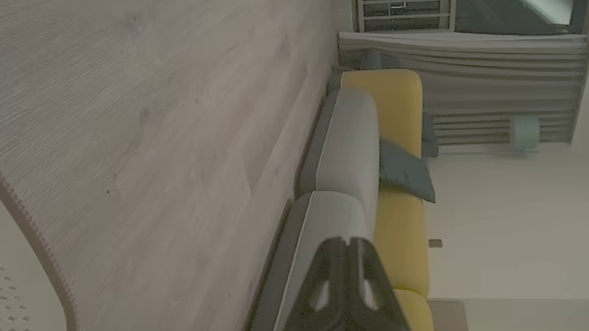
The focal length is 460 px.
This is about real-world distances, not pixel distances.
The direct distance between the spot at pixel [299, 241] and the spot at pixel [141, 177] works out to 0.907 metres.
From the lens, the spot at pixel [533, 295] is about 2.652 metres away.
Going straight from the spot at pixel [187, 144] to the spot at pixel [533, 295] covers 2.467 metres.
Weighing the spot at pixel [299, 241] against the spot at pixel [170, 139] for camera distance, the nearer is the spot at pixel [170, 139].
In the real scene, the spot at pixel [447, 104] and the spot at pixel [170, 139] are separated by 3.634 metres, point to point.
